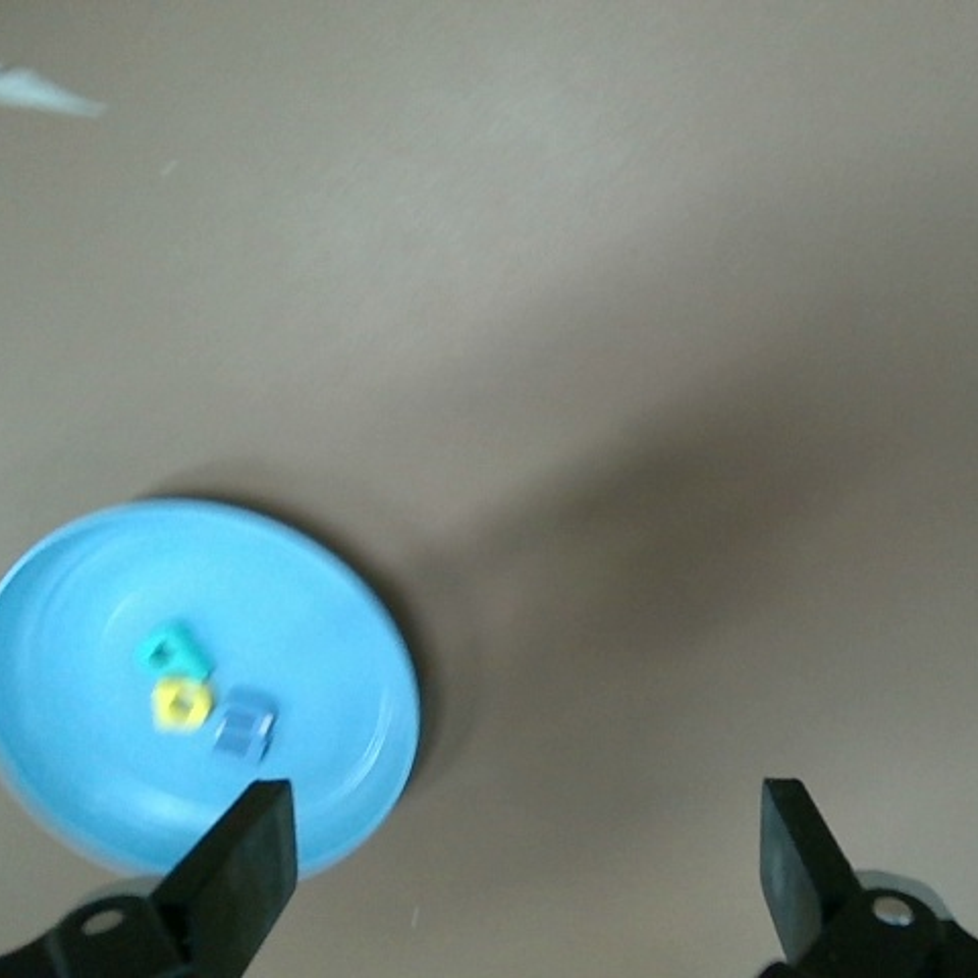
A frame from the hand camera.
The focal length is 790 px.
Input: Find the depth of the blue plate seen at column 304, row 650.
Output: approx. 36.8 centimeters
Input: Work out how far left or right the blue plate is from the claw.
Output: left 11.9 centimeters
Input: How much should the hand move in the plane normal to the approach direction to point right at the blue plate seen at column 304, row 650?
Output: left 11.9 centimeters, then down 2.7 centimeters
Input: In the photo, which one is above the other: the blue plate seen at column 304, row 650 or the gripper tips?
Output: the blue plate seen at column 304, row 650
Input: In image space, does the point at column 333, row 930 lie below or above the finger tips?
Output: below
